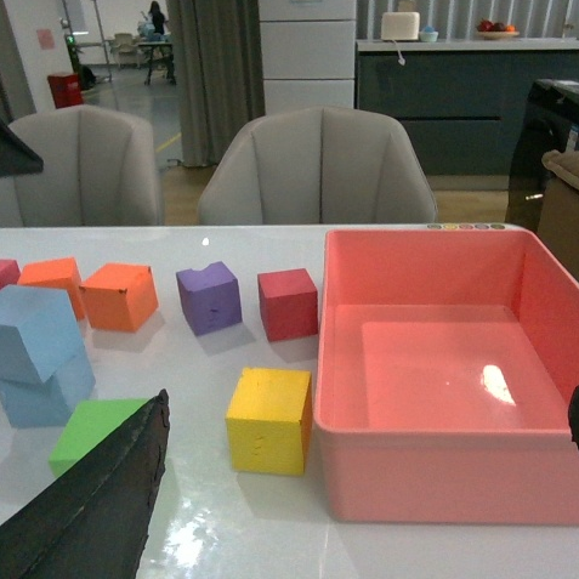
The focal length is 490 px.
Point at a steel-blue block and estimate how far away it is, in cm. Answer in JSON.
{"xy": [22, 333], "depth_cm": 38.4}
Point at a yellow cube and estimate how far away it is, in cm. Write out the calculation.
Pixel: (270, 409)
Edges: (265, 473), (272, 370)
Span in pixels = √((272 − 265)² + (473 − 370)²) = 103 px
Physical span ≈ 8.5 cm
Depth = focal length × physical span / span in pixels = 490 × 8.5 / 103 = 40.4 cm
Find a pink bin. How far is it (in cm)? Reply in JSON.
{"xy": [461, 339], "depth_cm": 56.2}
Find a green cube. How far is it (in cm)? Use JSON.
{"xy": [95, 420], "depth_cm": 36.8}
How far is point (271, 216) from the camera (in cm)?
107.2
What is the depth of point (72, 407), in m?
0.451
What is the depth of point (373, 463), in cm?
32.5
